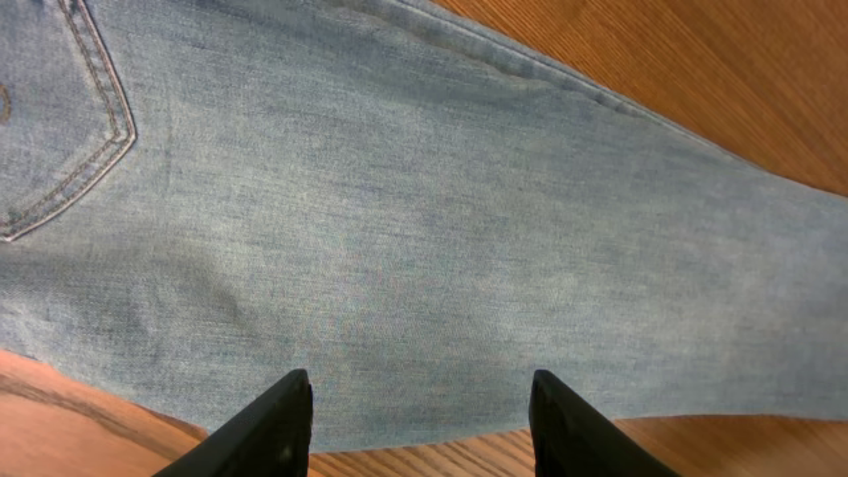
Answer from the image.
Centering the tool tip on the denim calls for a sideways translation of 5 cm to the left.
Looking down the gripper's axis, the fingertips are behind the back pocket by 12 cm.
Depth-wise, along the approach, the denim lies in front of the fingers by 14 cm.
Relative to my fingers, the back pocket is on my left.
